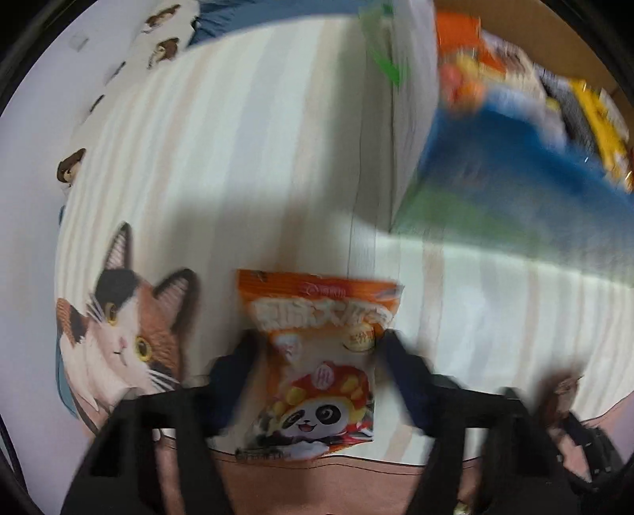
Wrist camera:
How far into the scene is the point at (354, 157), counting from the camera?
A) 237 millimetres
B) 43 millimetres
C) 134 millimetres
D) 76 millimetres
C) 134 millimetres
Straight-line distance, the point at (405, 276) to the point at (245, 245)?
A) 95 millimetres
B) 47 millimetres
A) 95 millimetres
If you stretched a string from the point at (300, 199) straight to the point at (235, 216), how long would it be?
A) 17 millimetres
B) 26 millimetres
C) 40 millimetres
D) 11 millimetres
C) 40 millimetres
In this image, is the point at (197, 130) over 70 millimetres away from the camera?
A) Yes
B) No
A) Yes
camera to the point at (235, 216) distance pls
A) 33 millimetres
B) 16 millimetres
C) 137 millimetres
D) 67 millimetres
C) 137 millimetres
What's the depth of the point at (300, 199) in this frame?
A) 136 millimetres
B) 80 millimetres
A) 136 millimetres
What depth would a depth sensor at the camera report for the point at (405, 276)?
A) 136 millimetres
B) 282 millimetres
A) 136 millimetres
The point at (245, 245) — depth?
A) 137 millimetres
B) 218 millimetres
A) 137 millimetres
